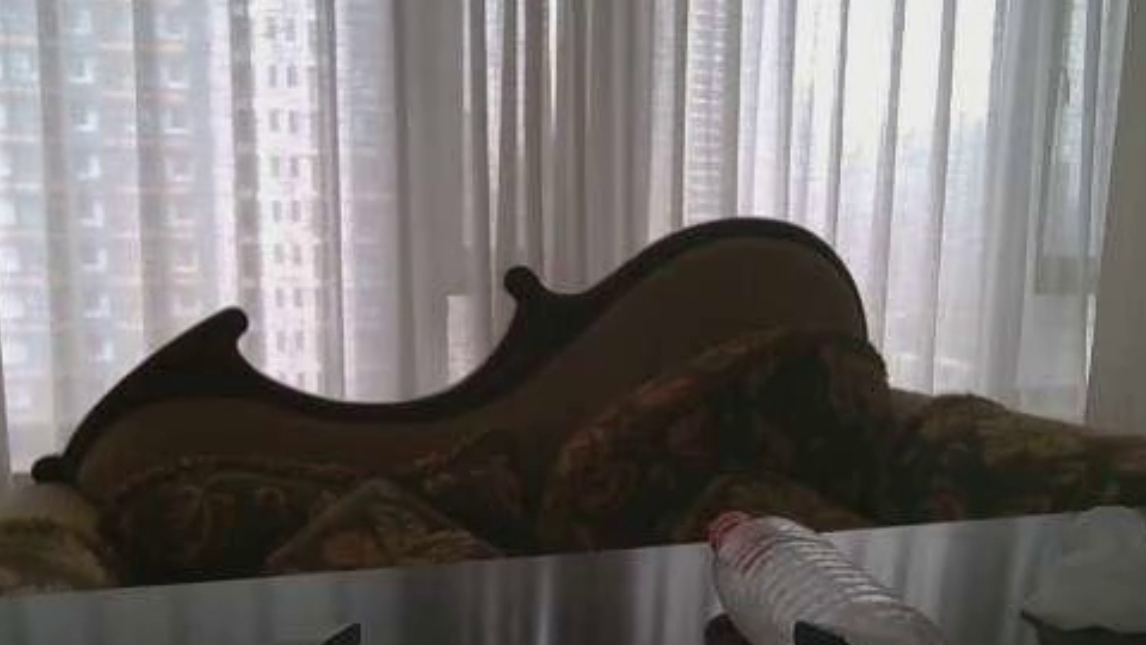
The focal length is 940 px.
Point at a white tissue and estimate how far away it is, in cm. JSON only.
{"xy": [1118, 579], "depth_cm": 50.4}
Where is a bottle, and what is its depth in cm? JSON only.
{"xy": [779, 574], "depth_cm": 44.0}
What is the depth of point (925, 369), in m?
2.84
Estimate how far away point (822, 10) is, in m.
2.57
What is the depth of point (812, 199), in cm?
265.7
